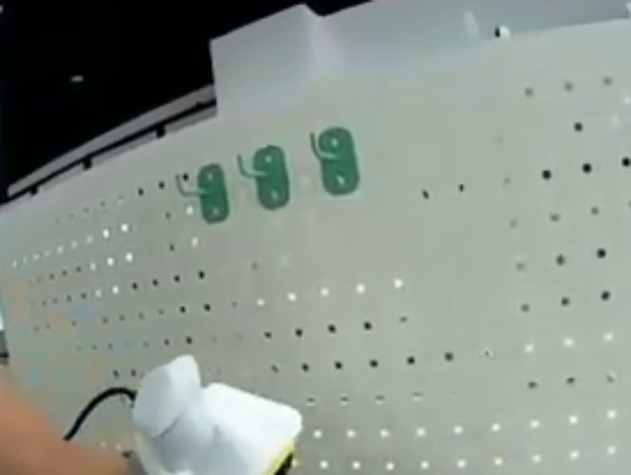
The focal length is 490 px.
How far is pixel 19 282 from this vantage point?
19.30 inches

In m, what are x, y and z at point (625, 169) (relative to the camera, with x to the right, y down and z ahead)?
(0.184, -0.044, 0.248)

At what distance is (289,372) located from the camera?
345 millimetres

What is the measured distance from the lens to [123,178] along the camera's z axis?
404 millimetres

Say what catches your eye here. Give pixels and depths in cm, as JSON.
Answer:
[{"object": "pegboard", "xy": [443, 328], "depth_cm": 29.8}]

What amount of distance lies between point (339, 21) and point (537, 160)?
3017 mm

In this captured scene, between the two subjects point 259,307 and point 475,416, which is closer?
point 475,416

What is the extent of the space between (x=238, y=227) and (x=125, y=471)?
192mm

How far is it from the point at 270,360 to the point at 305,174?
0.138 m

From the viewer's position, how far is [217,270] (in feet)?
1.202

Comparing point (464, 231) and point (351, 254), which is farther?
point (351, 254)

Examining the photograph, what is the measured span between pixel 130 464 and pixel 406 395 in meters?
0.182

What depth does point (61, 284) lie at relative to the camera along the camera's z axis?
45.2 cm

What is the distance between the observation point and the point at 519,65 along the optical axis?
0.271 metres

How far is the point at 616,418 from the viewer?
0.252m

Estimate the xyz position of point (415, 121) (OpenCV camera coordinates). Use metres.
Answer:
(0.063, -0.074, 0.300)

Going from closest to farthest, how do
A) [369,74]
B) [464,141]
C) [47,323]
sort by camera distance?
1. [464,141]
2. [369,74]
3. [47,323]

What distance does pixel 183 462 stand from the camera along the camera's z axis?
0.192 m
